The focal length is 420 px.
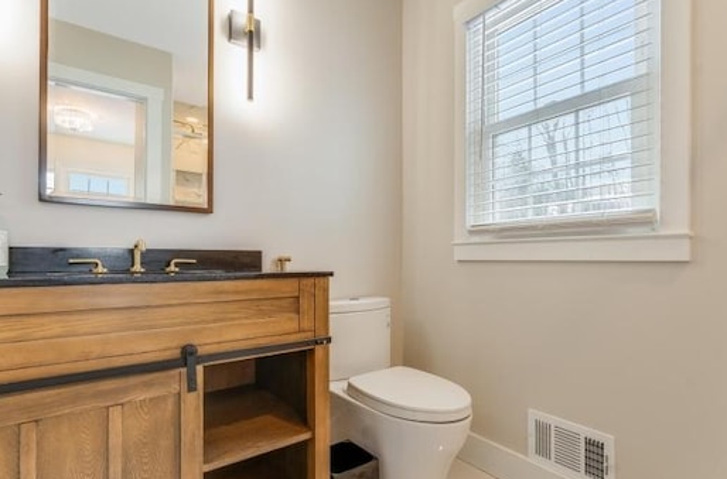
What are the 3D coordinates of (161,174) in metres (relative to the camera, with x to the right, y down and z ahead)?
(-0.76, -0.25, 1.56)

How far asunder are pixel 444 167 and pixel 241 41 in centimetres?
111

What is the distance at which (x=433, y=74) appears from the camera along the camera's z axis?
7.23ft

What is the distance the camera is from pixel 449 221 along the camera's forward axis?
6.92 ft

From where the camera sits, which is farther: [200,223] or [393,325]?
[393,325]

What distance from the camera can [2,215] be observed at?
1285 mm

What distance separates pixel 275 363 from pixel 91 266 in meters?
0.72

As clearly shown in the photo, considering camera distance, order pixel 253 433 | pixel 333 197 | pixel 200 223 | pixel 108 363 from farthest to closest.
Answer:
pixel 333 197 > pixel 200 223 > pixel 253 433 > pixel 108 363

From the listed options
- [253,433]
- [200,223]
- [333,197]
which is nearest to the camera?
[253,433]

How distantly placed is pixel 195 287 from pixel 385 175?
4.54ft

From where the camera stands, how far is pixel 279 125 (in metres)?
1.88

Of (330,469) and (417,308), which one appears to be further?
(417,308)

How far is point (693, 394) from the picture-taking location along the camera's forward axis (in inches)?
51.9

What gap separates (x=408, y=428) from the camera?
1.47 meters

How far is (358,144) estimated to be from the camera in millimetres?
2170

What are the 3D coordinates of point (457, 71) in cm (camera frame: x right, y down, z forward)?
(46, -83, 206)

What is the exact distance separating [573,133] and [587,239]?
1.40 ft

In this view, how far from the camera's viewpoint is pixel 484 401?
194 cm

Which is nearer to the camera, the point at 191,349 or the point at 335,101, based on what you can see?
the point at 191,349

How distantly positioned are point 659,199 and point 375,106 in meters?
1.39

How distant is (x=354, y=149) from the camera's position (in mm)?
2153

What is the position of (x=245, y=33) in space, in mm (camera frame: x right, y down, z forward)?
(-500, -875, 1767)

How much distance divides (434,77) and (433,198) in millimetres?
637
